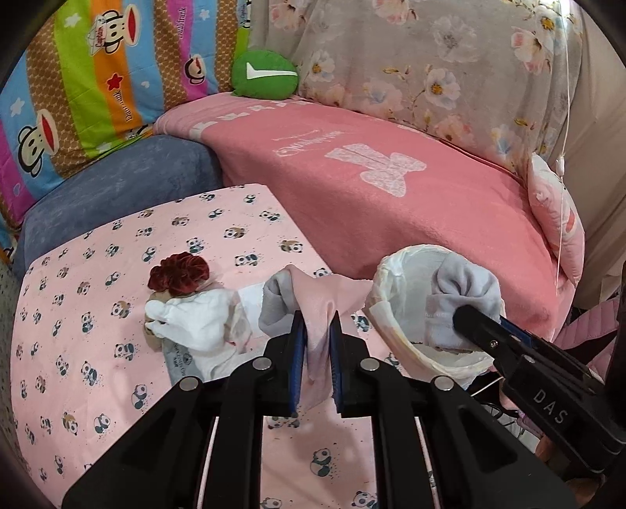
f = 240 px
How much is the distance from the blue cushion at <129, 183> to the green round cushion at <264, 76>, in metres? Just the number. 0.832
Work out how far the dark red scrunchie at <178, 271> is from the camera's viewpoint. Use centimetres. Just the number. 24.7
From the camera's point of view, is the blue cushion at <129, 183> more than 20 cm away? yes
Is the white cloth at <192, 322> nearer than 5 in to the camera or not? no
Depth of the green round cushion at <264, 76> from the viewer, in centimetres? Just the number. 91.1
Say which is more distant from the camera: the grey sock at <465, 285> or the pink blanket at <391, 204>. pink blanket
